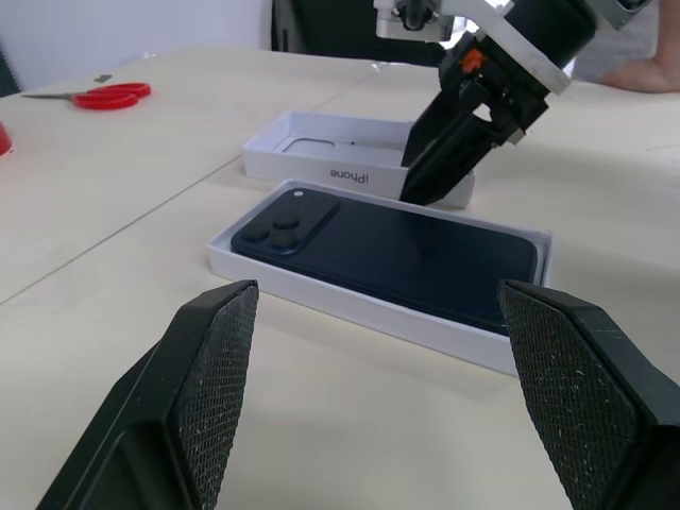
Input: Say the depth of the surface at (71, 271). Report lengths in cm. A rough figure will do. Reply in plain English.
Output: The distance between the lens and the surface at (71, 271) is 25 cm.
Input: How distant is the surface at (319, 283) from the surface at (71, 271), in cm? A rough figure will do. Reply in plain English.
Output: The actual distance between the surface at (71, 271) and the surface at (319, 283) is close to 16 cm.
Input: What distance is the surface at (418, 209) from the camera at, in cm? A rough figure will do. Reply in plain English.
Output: The range from the camera to the surface at (418, 209) is 25 cm.
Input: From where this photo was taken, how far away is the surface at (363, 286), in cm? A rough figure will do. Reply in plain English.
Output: The distance from the camera to the surface at (363, 286) comes out to 20 cm.
